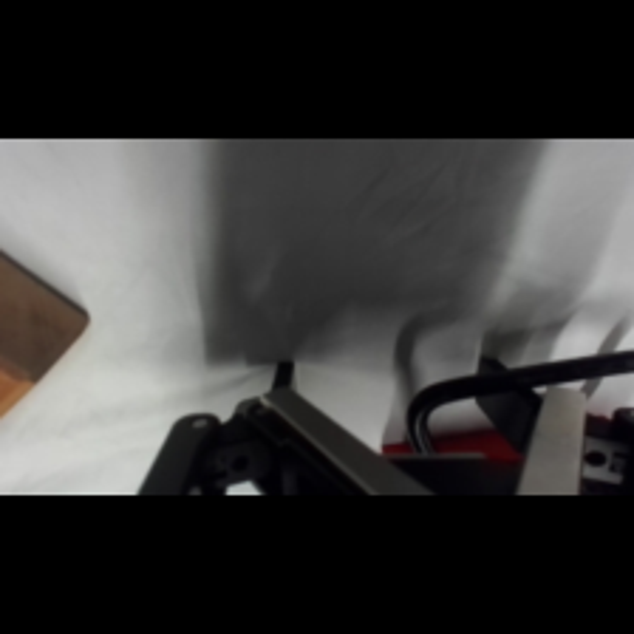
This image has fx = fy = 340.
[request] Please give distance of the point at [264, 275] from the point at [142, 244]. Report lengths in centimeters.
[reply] 4.4
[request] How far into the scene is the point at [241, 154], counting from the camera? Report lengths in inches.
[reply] 4.3
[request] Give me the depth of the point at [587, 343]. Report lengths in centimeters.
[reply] 15.4
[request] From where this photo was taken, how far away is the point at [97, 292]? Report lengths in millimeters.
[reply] 130
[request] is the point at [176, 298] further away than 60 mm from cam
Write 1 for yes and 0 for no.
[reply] 1
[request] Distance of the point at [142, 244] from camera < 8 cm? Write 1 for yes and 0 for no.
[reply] 0
